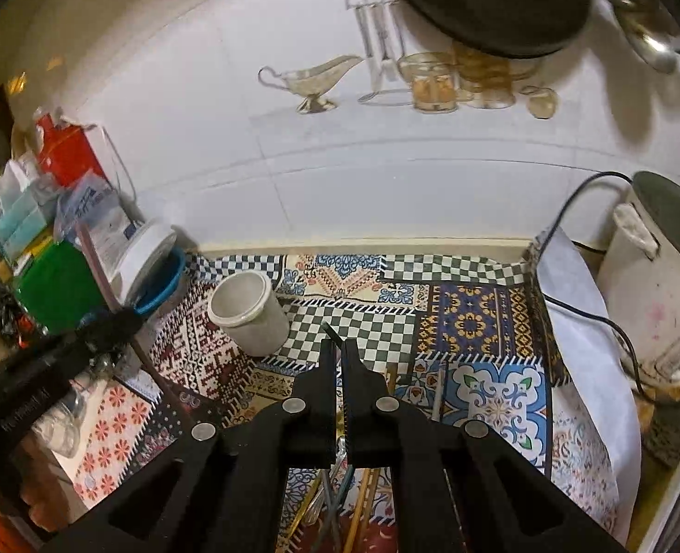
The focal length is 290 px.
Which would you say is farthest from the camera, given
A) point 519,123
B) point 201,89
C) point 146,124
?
point 146,124

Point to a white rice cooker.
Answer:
(656, 287)

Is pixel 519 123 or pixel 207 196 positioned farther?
pixel 207 196

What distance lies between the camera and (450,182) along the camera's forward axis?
34.8 centimetres

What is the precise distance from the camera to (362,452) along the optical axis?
0.06 m

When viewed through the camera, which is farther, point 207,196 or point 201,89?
point 207,196

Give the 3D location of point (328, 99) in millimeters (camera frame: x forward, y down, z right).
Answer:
(303, -217, -13)

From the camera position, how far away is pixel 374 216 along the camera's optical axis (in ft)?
1.38

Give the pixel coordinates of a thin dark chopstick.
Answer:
[330,331]

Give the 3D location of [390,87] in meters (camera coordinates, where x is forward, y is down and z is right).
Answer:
(0.277, -0.219, 0.060)

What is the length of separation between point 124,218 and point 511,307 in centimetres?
71.4

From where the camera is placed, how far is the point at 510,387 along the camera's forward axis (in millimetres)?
275

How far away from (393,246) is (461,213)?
0.12 m

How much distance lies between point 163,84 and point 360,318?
1.544 feet

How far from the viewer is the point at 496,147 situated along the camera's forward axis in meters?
0.29

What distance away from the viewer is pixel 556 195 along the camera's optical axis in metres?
0.31

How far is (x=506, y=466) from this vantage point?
0.05m

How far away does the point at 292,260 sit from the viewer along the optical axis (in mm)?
489

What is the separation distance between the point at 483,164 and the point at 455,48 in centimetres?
15.3
